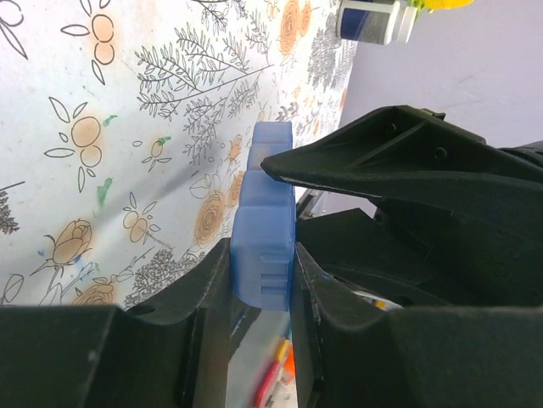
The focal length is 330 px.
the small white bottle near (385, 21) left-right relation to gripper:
right
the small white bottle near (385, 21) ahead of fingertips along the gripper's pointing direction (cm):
33.5
